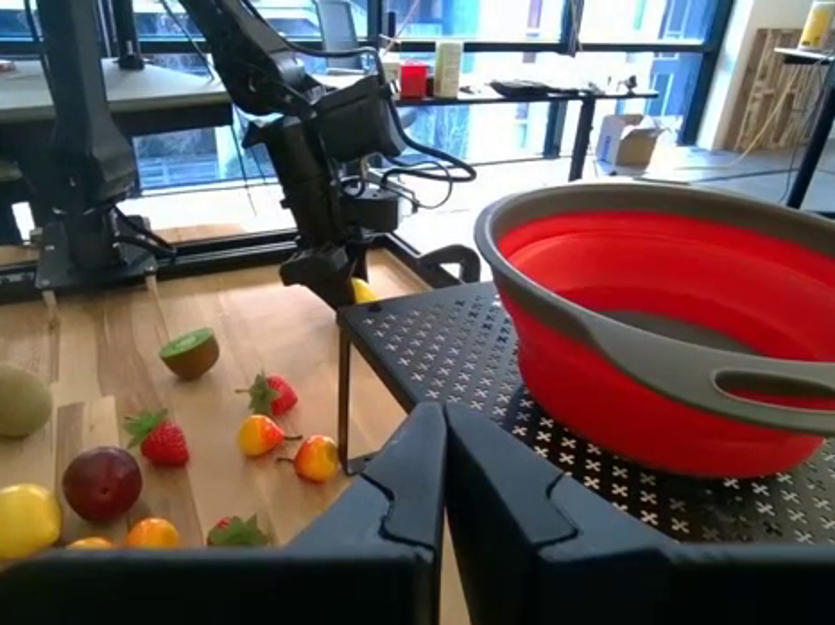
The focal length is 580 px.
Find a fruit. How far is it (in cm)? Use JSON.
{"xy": [103, 473], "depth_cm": 36.9}
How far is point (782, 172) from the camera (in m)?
4.350
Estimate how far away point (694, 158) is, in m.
4.809
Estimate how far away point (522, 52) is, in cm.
379.9
